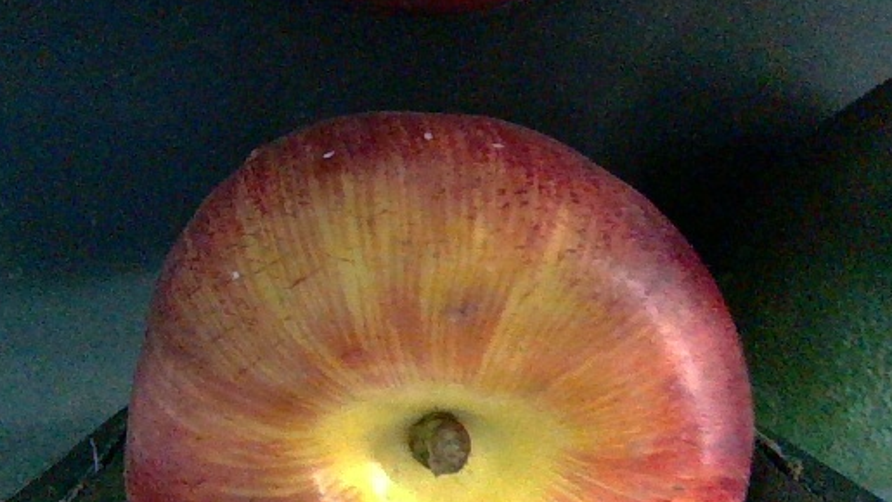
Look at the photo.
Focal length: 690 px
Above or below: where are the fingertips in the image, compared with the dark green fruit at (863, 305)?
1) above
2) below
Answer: 2
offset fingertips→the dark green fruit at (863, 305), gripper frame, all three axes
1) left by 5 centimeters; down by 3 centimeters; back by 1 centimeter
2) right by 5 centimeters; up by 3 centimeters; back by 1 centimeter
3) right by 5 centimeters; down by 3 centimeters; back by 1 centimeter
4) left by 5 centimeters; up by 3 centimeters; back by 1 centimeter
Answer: 2
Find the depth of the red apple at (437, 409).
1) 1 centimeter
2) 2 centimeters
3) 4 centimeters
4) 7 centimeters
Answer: 4
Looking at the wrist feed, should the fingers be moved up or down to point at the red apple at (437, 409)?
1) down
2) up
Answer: 2
